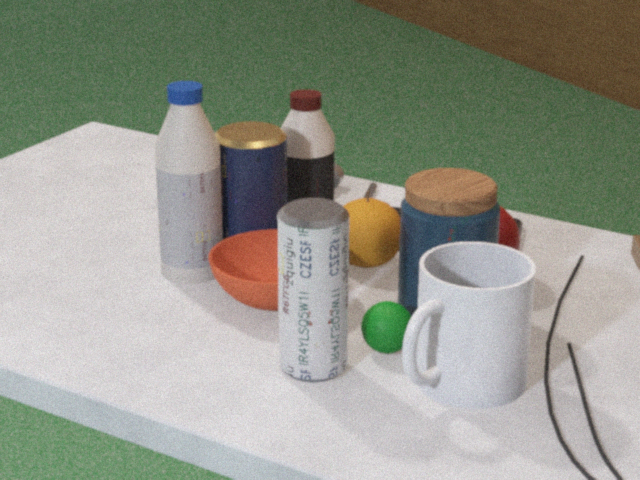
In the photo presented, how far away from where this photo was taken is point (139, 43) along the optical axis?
4.949m

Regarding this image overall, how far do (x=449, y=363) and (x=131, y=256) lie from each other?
38.0 centimetres

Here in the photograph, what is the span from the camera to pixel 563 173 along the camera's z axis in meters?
3.630

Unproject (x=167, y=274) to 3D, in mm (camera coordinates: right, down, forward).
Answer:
(-137, 31, 1122)

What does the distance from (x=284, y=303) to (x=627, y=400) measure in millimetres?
266

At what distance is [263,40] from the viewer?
4999 millimetres

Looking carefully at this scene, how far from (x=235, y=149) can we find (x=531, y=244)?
30.6 cm

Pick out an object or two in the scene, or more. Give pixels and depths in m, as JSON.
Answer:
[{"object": "bottle", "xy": [187, 187], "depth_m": 1.079}, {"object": "mug", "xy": [471, 325], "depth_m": 0.897}]

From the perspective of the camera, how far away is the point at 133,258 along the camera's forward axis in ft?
3.826

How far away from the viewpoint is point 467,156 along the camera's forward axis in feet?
12.334

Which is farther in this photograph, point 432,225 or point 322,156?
point 322,156

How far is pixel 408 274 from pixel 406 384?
0.354ft

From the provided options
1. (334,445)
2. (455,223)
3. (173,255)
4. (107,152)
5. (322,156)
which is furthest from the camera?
(107,152)

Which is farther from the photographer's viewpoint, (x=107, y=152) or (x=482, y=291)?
(x=107, y=152)

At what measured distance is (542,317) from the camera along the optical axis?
3.476ft

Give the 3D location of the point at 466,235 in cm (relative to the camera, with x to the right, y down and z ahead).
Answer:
(11.6, -0.4, 99.3)

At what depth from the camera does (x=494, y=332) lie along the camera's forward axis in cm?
89.9

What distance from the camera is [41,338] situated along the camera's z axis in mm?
1022
